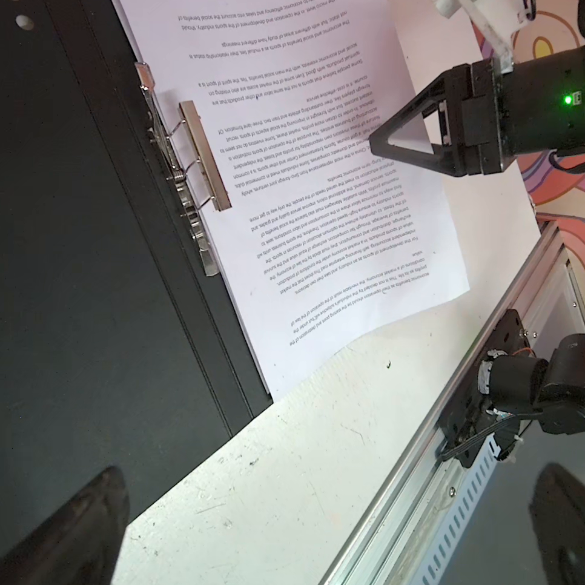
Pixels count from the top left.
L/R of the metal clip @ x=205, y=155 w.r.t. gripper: left
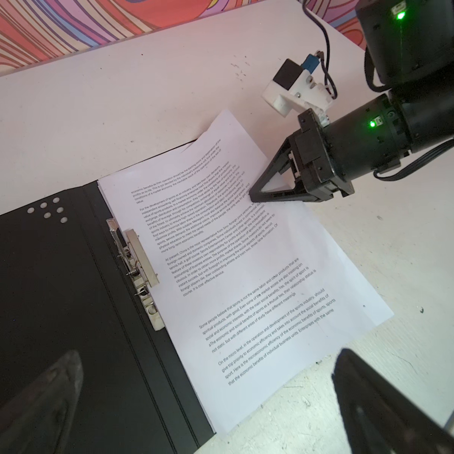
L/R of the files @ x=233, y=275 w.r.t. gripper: right
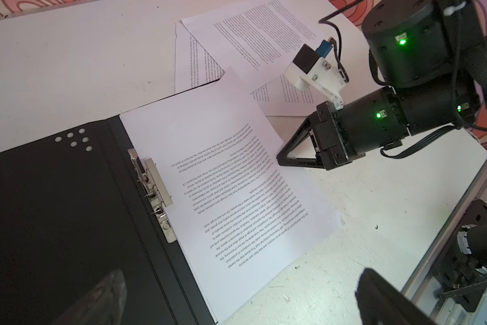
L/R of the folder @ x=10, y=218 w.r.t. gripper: left
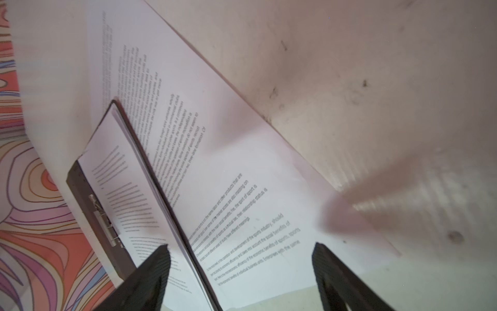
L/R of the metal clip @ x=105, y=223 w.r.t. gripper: left
